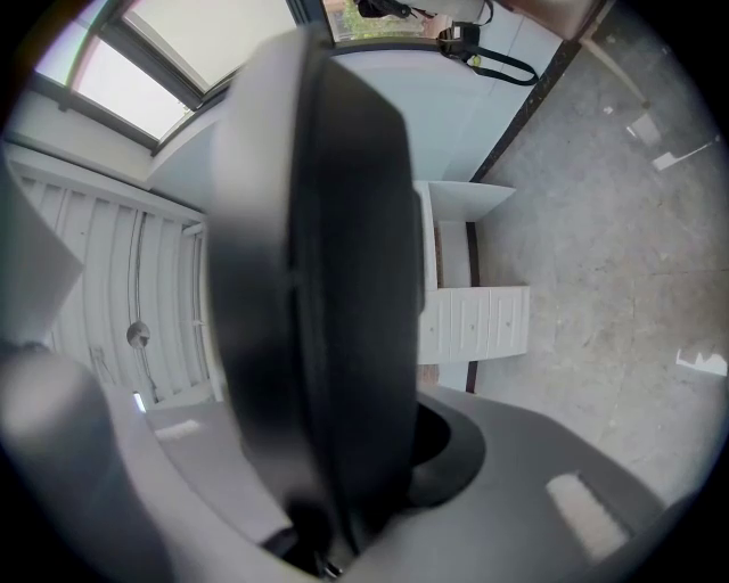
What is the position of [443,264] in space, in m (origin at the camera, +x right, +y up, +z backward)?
(0.655, 0.229, -1.368)

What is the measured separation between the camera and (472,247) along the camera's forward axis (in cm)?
134.5

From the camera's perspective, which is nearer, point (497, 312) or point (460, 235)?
point (497, 312)

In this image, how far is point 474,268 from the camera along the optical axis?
52.97 inches

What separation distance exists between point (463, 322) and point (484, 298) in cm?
17.0

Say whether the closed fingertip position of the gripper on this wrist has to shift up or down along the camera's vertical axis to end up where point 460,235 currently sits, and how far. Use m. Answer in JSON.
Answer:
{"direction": "up", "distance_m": 0.549}

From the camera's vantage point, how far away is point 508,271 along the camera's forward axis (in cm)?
96.5

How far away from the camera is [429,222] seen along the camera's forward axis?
2.671 ft

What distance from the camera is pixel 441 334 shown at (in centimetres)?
81.5

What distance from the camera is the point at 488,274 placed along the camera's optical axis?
1215 mm

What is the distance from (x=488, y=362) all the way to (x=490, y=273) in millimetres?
713

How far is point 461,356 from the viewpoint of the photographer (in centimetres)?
80.5

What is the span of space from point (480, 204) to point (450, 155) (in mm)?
460

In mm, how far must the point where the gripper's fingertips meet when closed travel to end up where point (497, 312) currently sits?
971

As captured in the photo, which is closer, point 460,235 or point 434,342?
point 434,342

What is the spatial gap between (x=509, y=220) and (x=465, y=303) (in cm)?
71.6

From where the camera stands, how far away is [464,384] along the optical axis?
1349 mm

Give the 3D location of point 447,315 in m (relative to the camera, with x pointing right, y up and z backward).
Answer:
(0.406, -0.120, -0.810)

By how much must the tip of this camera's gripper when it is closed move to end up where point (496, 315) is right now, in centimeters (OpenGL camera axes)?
(69.4, -7.4, -67.3)

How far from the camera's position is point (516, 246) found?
869 millimetres

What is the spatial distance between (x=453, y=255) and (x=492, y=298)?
68.3 centimetres

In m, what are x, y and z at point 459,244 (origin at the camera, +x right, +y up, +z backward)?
(0.810, 0.413, -1.355)

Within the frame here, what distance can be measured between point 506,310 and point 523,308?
0.405ft
